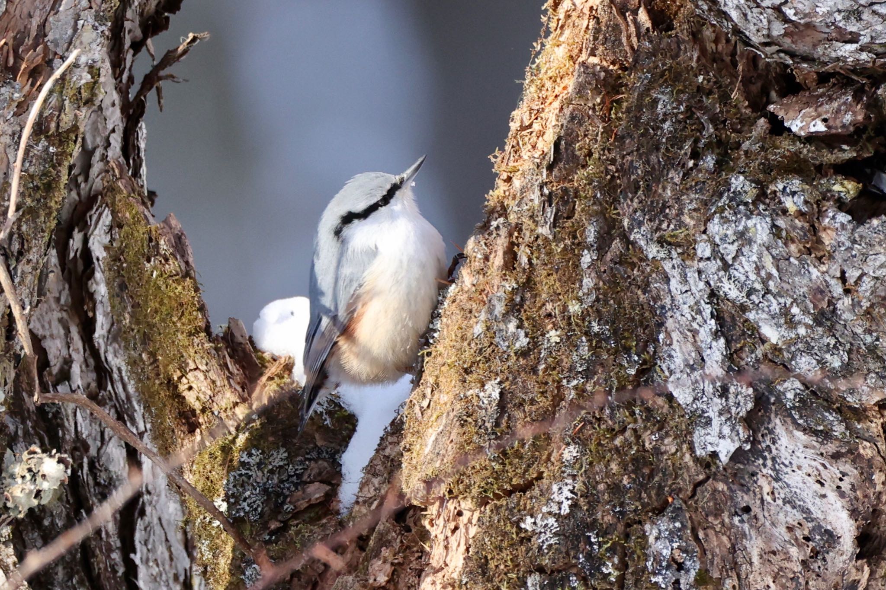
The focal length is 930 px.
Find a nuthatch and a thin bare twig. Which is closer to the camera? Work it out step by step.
Nuthatch: pixel (368, 283), depth ≈ 41.1 cm
Thin bare twig: pixel (162, 466), depth ≈ 33.7 cm
Comparison: 33.7 < 41.1
Answer: thin bare twig
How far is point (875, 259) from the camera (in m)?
0.273
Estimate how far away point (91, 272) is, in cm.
37.8
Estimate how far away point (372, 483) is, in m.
0.347
